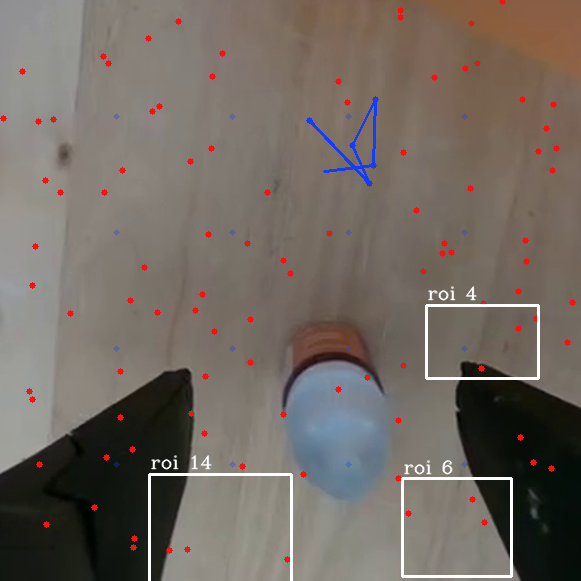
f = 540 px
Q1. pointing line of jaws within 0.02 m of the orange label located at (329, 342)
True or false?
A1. True.

